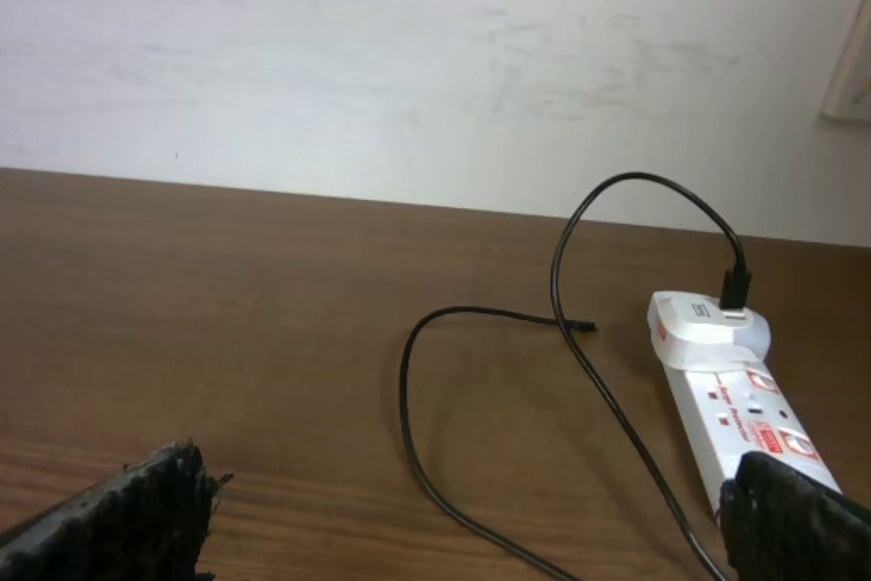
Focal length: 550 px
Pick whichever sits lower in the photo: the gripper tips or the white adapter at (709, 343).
the gripper tips
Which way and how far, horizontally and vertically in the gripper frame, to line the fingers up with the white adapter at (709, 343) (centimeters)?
14.8 to the right, 11.3 down
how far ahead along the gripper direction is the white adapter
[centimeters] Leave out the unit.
22.8
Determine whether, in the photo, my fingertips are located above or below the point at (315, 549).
above
